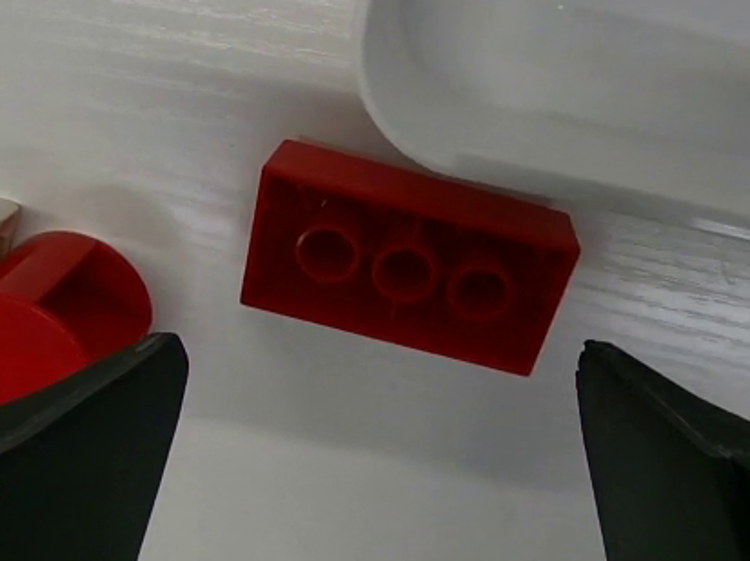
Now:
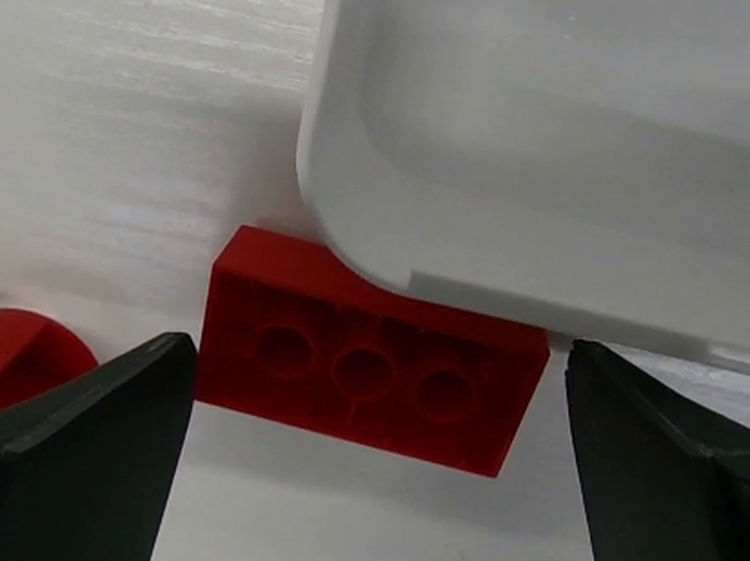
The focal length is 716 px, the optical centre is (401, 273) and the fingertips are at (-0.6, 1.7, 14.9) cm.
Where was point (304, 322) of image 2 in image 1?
[347, 225]
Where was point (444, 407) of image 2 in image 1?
[480, 306]
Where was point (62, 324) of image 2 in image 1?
[110, 244]
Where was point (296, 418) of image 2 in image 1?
[339, 321]
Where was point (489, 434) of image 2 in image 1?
[522, 331]
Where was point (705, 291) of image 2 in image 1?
[726, 185]
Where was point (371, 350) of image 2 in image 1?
[411, 250]
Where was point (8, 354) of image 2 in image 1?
[63, 269]
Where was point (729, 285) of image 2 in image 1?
[747, 183]
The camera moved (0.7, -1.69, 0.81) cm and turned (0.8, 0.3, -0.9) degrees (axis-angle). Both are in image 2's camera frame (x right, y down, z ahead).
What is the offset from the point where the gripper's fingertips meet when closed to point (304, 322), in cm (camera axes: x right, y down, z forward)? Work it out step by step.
Match in image 1: (347, 225)
Lens distortion: small
Without the rotation = (347, 225) rotated by (-0.8, -0.3, 0.9) degrees = (344, 234)
Parallax in y = 234 - 322 = -88 px
Pixels from centre = 234 - 273 = -39 px
Depth = (focal length * move down - pixels from centre * move ahead) / parallax = (716 * (-1.69) - (-39) * 0.81) / (-88) = (-1210.04 - (-31.59)) / (-88) = -1178.45 / (-88) = 13.4 cm
Right of the camera = (x - centre x) * depth / focal length = (304 - 401) * 13.4 / 716 = -1.8 cm
Down from the camera = (y - centre y) * depth / focal length = (322 - 273) * 13.4 / 716 = 0.9 cm
From the fingertips = (right, down, depth) - fingertips = (-1.8, 0.9, 13.4) - (-0.6, 1.7, 14.9) = (-1.2, -0.8, -1.5) cm
Between the fingers? maybe
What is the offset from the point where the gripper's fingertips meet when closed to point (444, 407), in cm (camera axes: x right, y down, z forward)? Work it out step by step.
Match in image 1: (480, 306)
Lens distortion: small
Without the rotation = (480, 306) rotated by (-0.8, -0.3, 0.9) degrees = (476, 317)
Parallax in y = 317 - 407 = -90 px
Pixels from centre = 317 - 273 = 44 px
Depth = (focal length * move down - pixels from centre * move ahead) / parallax = (716 * (-1.69) - 44 * 0.81) / (-90) = (-1210.04 - 35.64) / (-90) = -1245.68 / (-90) = 13.8 cm
Right of the camera = (x - centre x) * depth / focal length = (444 - 401) * 13.8 / 716 = 0.8 cm
Down from the camera = (y - centre y) * depth / focal length = (407 - 273) * 13.8 / 716 = 2.6 cm
From the fingertips = (right, down, depth) - fingertips = (0.8, 2.6, 13.8) - (-0.6, 1.7, 14.9) = (1.4, 0.9, -1.1) cm
Between the fingers? yes
